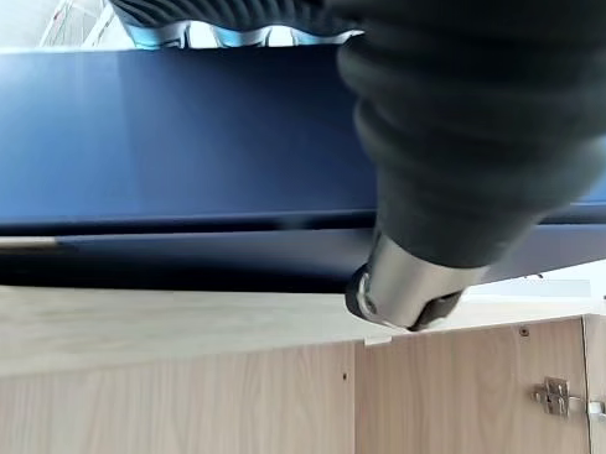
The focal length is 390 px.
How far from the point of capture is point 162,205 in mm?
91

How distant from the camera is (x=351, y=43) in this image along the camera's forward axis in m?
0.065

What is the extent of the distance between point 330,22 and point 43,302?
9.0cm

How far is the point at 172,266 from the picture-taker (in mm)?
102

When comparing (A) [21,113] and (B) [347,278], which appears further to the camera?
(B) [347,278]

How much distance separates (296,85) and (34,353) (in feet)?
0.290

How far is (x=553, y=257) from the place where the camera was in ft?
0.402

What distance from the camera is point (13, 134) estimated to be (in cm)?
8.9

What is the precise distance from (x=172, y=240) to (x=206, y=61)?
45 mm

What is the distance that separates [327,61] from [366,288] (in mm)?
57

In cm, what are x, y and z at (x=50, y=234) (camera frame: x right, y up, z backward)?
(-5.0, -0.1, -7.4)

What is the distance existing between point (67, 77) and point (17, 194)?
0.032 m

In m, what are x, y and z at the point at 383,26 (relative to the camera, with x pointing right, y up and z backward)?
(0.011, 0.029, -0.057)

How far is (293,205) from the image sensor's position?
9.2 cm

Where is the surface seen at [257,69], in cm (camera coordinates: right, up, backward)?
(-1.1, 3.9, -9.5)

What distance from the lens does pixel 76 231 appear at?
0.074 metres

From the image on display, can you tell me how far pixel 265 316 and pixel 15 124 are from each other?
84mm

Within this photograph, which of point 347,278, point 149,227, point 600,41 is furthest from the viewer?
point 347,278

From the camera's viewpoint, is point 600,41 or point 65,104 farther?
point 65,104

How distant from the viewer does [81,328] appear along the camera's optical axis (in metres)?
0.090

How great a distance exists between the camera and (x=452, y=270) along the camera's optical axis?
0.079m

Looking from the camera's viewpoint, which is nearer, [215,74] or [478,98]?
[478,98]

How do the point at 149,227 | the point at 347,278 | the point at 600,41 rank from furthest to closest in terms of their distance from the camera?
the point at 347,278 → the point at 149,227 → the point at 600,41
